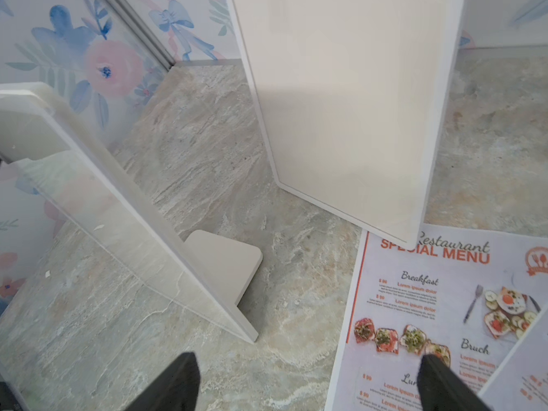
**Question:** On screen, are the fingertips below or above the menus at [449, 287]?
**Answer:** below

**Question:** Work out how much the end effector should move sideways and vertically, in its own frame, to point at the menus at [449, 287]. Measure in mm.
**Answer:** right: 145 mm / down: 117 mm

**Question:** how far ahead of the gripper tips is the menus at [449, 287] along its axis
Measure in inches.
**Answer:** about 6.9 in

